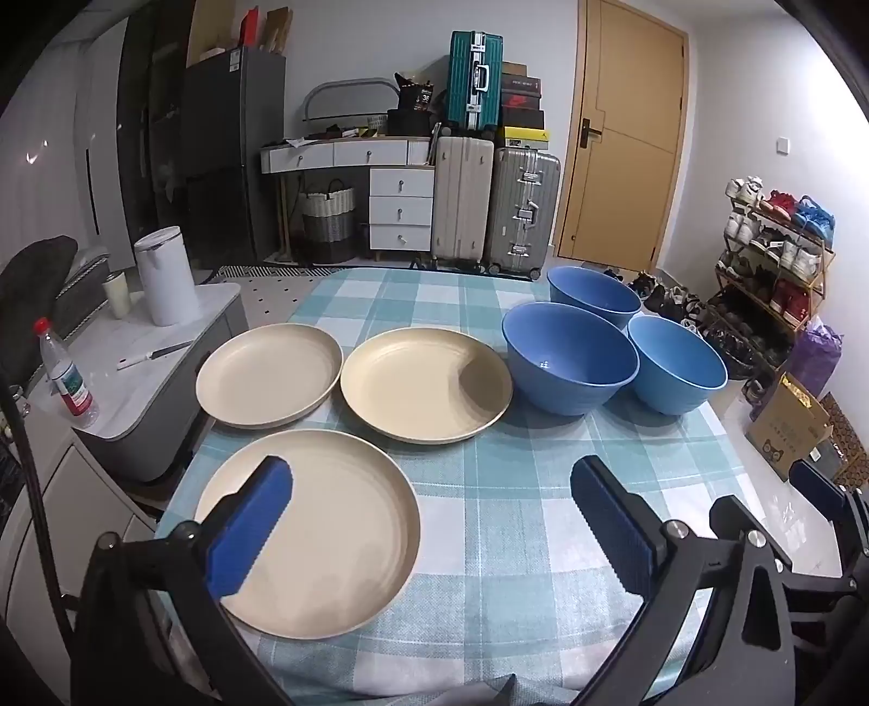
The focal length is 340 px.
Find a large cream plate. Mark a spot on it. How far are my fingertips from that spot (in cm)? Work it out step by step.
Where the fingertips would meet: at (430, 449), depth ≈ 13.1 cm
Large cream plate: at (423, 385), depth ≈ 40.2 cm
Forward = object depth - fingertip depth = 40.2 - 13.1 = 27.1 cm
Right of the fingertips ≈ -0.9 cm
Down from the fingertips ≈ -0.6 cm
Straight-line distance = √(forward² + right² + down²) = √(27.1² + (-0.9)² + (-0.6)²) = 27.1 cm
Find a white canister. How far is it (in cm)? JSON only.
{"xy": [161, 256], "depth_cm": 54.7}
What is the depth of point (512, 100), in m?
1.37
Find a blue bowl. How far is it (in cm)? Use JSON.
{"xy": [568, 359], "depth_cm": 42.6}
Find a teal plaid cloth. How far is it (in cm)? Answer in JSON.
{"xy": [514, 587], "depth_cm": 21.7}
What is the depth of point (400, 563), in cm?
22.6
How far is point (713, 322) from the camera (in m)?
1.41
